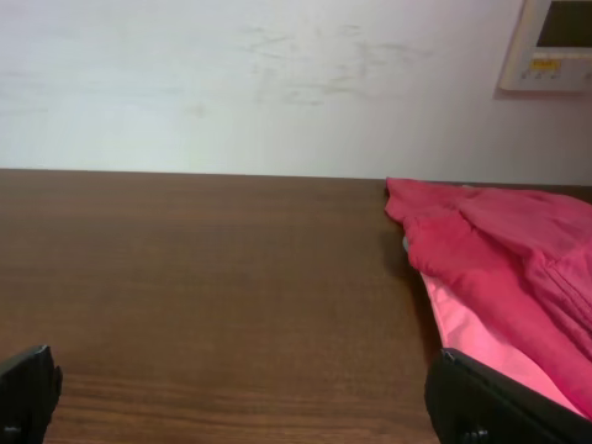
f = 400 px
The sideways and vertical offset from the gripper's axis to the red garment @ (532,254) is 235 millimetres right and 88 millimetres down.
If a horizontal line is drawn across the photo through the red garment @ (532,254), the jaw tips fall below it.
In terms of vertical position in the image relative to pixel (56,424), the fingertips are further up.
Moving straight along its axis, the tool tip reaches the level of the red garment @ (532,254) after 212 millimetres.
